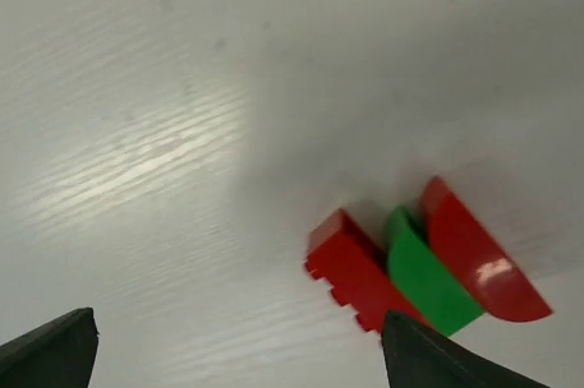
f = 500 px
the tiny green brick seen at <426, 281> left/right of gripper: right
